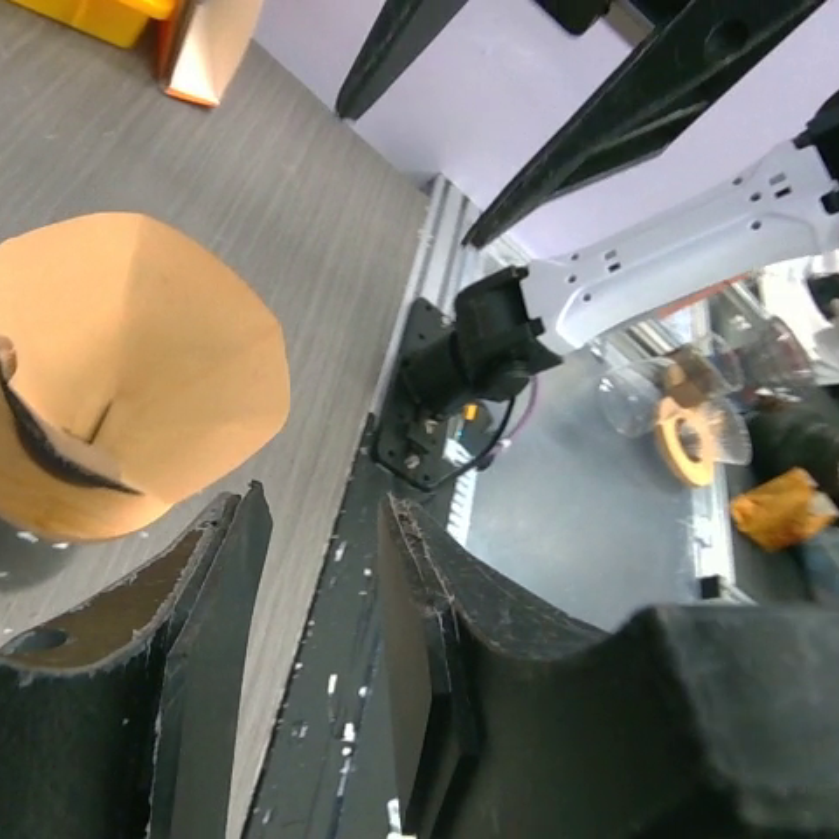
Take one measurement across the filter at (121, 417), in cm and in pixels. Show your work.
Actual size ≈ 12.3 cm
Edges: (121, 212), (121, 535)
Size in pixels = 535 - 212 = 323 px
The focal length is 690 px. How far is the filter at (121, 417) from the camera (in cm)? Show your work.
Distance from the camera = focal length * actual size / size in pixels = 690 * 12.3 / 323 = 26.3 cm
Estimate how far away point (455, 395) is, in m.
0.586
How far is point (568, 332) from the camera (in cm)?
50.2
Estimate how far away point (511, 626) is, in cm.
7.5
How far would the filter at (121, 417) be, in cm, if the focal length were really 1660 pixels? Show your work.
Distance from the camera = focal length * actual size / size in pixels = 1660 * 12.3 / 323 = 63.2 cm
